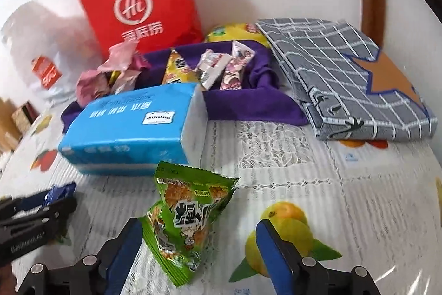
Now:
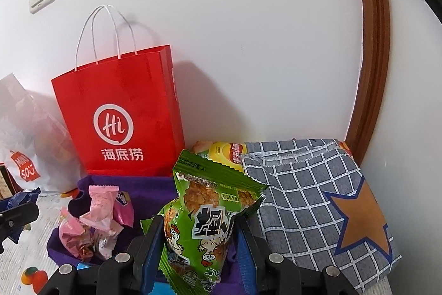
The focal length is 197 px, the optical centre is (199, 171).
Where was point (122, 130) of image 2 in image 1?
[141, 9]
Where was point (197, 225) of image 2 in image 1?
moved
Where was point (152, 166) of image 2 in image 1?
[171, 37]
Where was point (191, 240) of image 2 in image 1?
moved
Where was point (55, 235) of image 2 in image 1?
[71, 105]
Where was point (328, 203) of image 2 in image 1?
[348, 60]
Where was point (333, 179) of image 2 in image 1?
[349, 46]
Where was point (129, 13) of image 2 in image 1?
out of view
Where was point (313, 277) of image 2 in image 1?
on the gripper
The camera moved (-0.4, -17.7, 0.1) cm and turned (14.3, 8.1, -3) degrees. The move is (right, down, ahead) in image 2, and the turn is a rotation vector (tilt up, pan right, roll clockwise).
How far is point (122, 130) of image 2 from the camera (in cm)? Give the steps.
In image 1: (141, 9)
Lens distortion: too large to triangulate
Depth: about 32.8 cm
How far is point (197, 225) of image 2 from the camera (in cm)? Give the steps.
In image 1: it moved, so can't triangulate
Depth: about 9.3 cm
